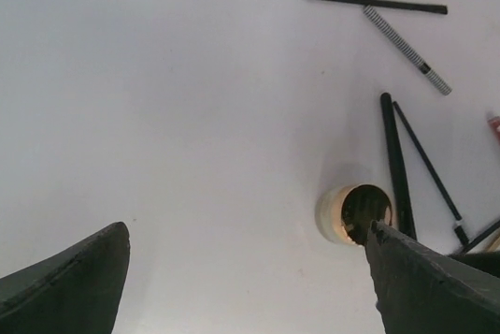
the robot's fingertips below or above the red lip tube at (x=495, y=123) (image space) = below
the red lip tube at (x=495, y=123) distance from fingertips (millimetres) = 419
